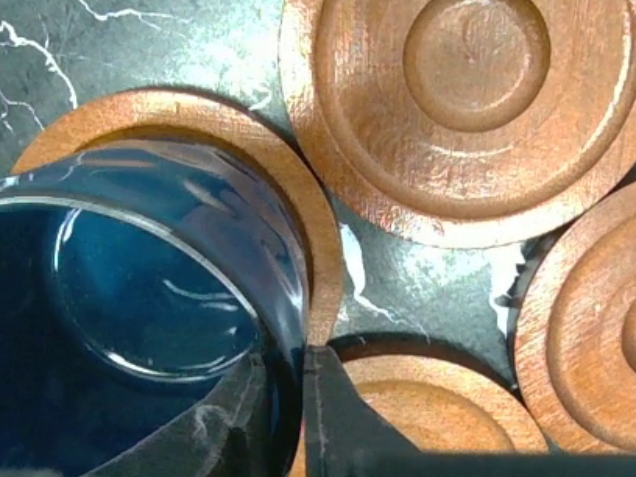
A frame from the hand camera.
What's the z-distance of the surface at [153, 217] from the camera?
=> Estimated at 4.8 inches.
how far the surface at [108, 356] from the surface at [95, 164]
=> I get 3.2 inches.
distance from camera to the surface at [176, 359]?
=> Estimated at 8.1 inches.
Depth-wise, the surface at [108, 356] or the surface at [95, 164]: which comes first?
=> It's the surface at [95, 164].
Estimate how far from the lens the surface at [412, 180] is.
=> Close to 7.9 inches.
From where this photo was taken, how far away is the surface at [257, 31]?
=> Close to 7.8 inches.
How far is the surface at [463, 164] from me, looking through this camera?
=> It's about 7.8 inches away.
